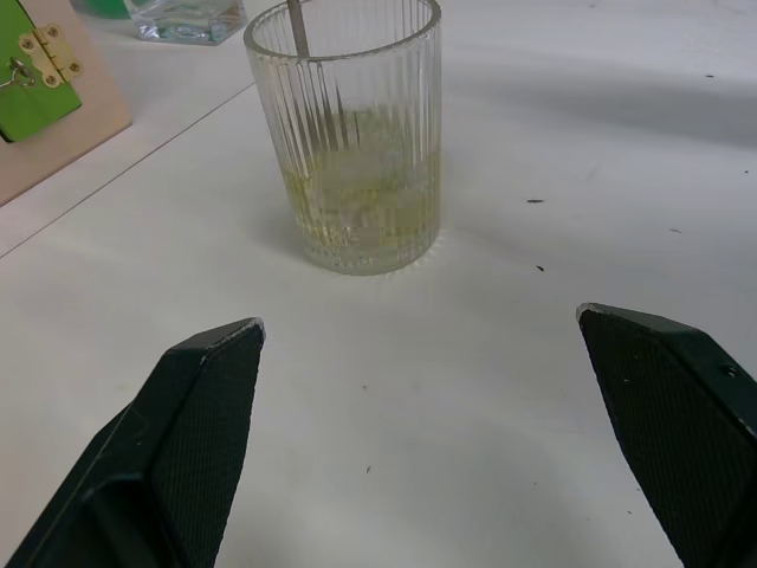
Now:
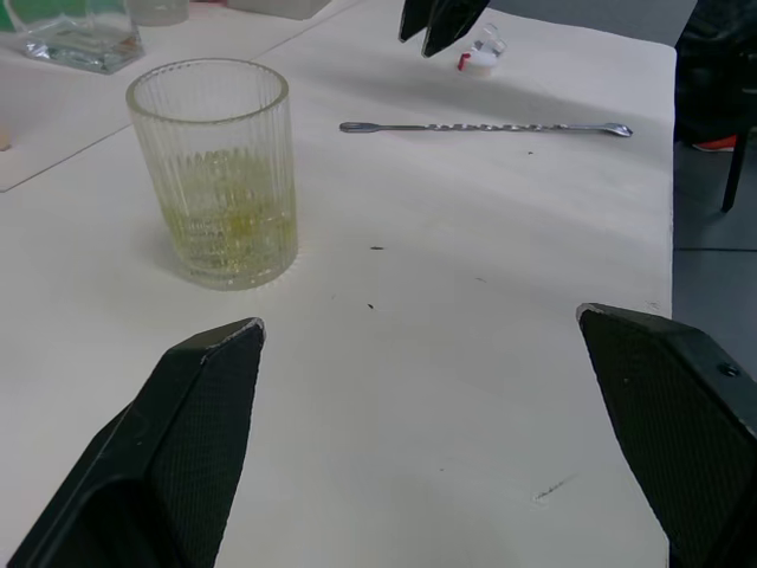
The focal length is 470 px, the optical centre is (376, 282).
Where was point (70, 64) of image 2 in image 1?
[178, 40]
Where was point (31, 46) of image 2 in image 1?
[143, 28]
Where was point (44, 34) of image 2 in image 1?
[154, 13]
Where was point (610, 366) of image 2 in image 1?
on the gripper
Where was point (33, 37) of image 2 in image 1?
[144, 18]
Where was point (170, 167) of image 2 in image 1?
[293, 120]
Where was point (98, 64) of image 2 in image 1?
[205, 36]
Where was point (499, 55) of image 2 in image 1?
out of view
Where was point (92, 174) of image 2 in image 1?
[204, 149]
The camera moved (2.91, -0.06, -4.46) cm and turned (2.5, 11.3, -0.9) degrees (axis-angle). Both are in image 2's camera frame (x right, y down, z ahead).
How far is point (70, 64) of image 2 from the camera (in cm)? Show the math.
Same point in image 1: (178, 40)
Lens distortion: small
Without the rotation = (178, 40) rotated by (-2.5, -11.3, 0.9) degrees = (68, 36)
Shift in y = 36 − 64 = -28 px
Pixels from centre = 36 − 282 = -246 px
Depth = (focal length × move down − pixels from centre × move ahead) ÷ shift = (470 × (-0.06) − (-246) × (-4.46)) ÷ (-28) = (-28.2 − 1097.16) ÷ (-28) = -1125.36 ÷ (-28) = 40.2 cm
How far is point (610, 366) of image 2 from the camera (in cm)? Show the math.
Same point in image 1: it moves with the camera, so can't triangulate
Depth ≈ 9.1 cm
